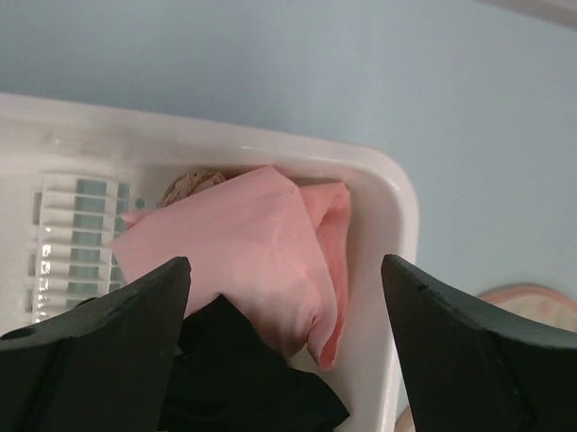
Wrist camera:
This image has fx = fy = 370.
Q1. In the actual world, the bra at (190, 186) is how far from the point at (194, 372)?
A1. Approximately 138 mm.

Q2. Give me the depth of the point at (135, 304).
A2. About 96 mm from the camera.

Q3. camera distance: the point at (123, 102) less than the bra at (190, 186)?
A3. no

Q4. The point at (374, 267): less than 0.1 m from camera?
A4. no

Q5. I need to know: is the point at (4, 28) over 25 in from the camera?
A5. no

